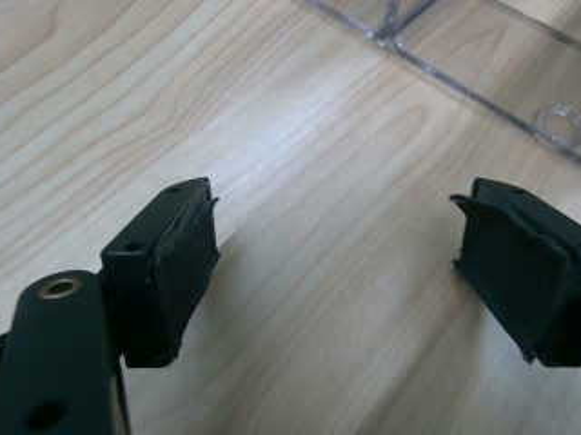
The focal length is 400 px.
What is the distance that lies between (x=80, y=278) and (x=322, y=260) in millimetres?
58

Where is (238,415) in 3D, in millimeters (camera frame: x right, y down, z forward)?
(-12, 45, 90)

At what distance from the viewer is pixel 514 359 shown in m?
0.092

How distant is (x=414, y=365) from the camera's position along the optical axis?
0.092m

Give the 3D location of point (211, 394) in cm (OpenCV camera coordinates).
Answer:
(-1.8, 4.1, 9.3)

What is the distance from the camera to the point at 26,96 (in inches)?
5.33

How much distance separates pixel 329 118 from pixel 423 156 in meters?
0.032

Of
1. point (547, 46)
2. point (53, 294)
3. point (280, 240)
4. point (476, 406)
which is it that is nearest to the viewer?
point (53, 294)

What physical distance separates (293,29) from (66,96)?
81 mm

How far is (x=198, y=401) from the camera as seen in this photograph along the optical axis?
92 mm

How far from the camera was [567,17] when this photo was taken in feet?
0.465

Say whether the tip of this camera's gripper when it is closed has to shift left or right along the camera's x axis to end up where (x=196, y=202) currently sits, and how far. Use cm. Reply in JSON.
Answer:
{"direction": "left", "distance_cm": 3.7}

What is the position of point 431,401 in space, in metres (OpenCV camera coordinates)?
(0.033, 0.043, 0.089)

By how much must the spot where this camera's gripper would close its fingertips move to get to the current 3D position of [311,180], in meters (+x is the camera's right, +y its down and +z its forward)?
(-0.010, -0.013, 0.005)

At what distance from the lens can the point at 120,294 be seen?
2.68 inches

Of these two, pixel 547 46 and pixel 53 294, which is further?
pixel 547 46

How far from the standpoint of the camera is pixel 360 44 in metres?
0.140

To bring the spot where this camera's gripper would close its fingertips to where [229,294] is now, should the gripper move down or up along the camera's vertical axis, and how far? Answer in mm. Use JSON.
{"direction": "down", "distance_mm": 18}

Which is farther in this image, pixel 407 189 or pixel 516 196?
pixel 407 189

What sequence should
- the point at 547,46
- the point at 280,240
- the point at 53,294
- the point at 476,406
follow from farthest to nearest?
1. the point at 547,46
2. the point at 280,240
3. the point at 476,406
4. the point at 53,294

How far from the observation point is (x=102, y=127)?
0.128 metres

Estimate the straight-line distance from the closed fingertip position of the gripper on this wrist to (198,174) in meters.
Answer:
0.046

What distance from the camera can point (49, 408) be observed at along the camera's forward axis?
4.9 centimetres

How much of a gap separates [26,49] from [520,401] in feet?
0.619

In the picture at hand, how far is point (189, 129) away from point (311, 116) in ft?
0.127

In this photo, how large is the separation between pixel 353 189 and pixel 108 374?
0.080 metres

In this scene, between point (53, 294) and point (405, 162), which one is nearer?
point (53, 294)
